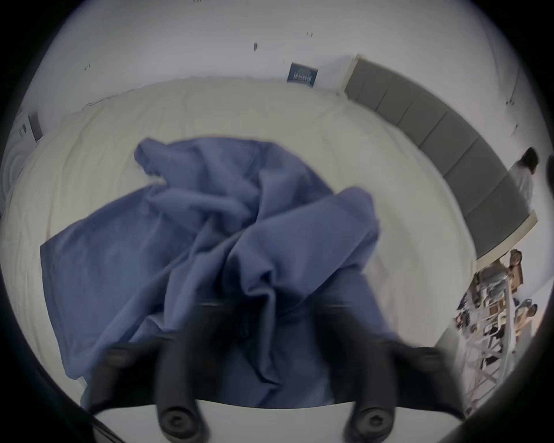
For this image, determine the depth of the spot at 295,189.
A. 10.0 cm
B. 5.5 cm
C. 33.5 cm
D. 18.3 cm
D
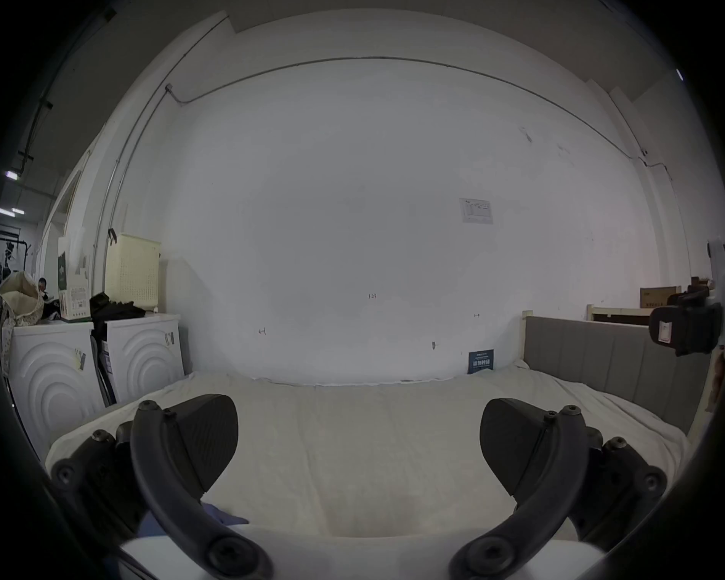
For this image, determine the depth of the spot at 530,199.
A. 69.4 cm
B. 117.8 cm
B
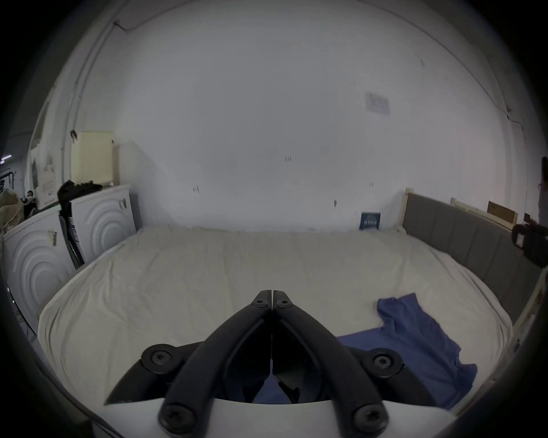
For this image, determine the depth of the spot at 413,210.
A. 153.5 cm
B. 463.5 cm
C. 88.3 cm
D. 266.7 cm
C
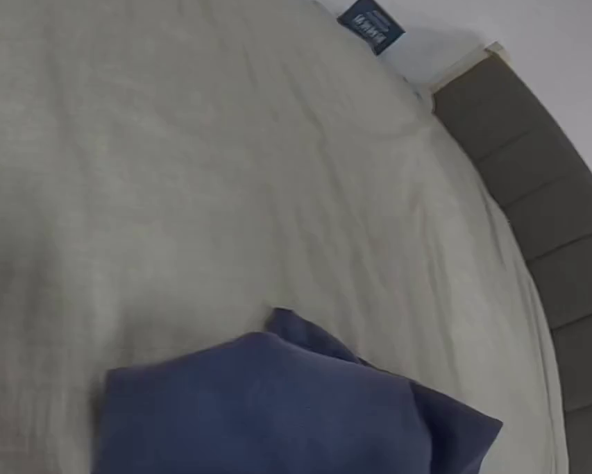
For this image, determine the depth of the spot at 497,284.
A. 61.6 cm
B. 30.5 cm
A
